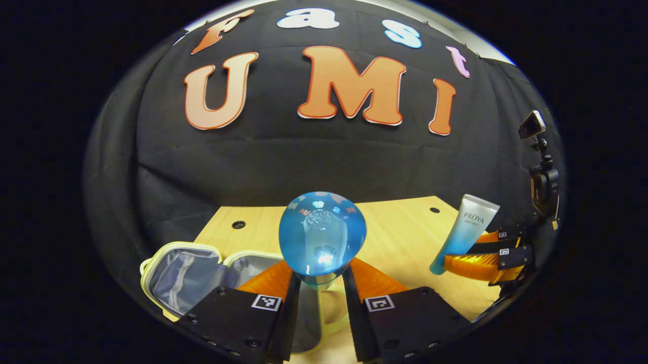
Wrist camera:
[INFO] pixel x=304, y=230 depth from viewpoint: 8 centimetres
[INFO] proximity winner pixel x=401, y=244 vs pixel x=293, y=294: Pixel x=293, y=294
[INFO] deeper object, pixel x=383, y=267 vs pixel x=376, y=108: Pixel x=376, y=108
